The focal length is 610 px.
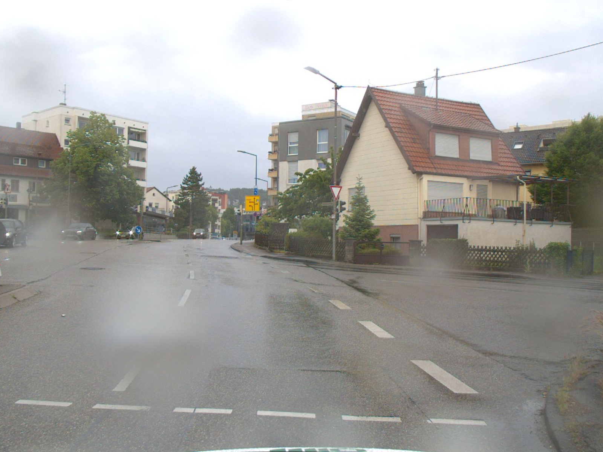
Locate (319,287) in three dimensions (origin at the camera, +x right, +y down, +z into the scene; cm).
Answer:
(47, 156, 1622)

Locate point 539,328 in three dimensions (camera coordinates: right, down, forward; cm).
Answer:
(395, 162, 1021)

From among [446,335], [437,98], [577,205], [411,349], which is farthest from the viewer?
[577,205]

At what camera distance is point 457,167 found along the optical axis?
32379 millimetres

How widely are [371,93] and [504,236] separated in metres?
10.5

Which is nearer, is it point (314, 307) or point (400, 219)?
point (314, 307)

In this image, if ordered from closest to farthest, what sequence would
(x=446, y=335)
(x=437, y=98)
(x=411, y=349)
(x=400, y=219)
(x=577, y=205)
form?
(x=411, y=349), (x=446, y=335), (x=400, y=219), (x=437, y=98), (x=577, y=205)

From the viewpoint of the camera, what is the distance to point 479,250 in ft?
82.7

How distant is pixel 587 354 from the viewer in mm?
6603

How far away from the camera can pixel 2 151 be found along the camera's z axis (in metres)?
72.1

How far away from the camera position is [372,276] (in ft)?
65.1

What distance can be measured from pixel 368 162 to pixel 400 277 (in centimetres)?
1535

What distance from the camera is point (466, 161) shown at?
3280 centimetres

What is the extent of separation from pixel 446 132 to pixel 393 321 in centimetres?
2369

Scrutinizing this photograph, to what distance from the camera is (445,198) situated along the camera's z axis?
103ft

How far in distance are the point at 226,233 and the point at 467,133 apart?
105 ft

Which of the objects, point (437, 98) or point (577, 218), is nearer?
point (437, 98)

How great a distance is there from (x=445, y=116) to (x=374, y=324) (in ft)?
85.6

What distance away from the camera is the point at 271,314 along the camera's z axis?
35.6 feet

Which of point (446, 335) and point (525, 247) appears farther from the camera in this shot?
point (525, 247)

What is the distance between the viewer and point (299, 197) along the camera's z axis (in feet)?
131

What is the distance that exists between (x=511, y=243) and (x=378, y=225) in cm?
728

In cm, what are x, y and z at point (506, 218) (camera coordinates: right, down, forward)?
(1097, -40, 3290)
